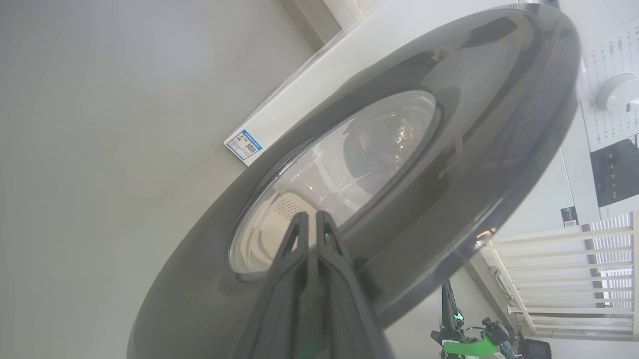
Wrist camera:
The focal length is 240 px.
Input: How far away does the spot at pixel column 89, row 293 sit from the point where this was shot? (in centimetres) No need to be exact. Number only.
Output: 44
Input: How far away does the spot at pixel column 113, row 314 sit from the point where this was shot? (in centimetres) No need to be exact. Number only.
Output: 46
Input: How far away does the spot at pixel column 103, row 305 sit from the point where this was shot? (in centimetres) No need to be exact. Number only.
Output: 45
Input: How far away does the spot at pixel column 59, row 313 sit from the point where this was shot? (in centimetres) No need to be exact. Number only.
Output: 40
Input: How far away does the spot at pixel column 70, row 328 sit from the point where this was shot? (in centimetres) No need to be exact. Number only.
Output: 41
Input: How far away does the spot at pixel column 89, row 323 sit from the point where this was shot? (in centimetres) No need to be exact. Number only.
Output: 43
